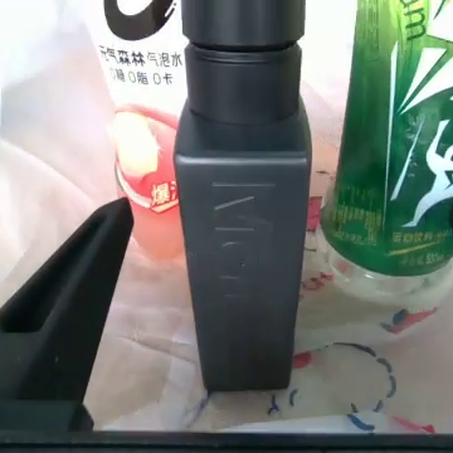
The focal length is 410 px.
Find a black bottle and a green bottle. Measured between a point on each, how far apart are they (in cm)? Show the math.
Black bottle: pixel (244, 131), depth ≈ 10.0 cm
Green bottle: pixel (437, 48), depth ≈ 12.3 cm
Offset in the image plane ≈ 6.4 cm
Depth offset = 12.3 - 10.0 = 2.3 cm
Distance = √(offset in the image plane² + depth offset²) = √(6.4² + 2.3²) = 6.8 cm
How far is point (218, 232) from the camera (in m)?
0.107
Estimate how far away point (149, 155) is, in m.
0.173
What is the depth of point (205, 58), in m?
0.095
